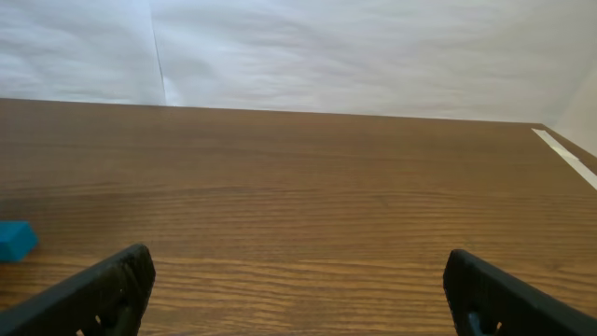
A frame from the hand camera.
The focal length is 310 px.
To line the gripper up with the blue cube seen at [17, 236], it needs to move 265 millimetres left.
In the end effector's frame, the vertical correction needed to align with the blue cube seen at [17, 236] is 114 millimetres down.
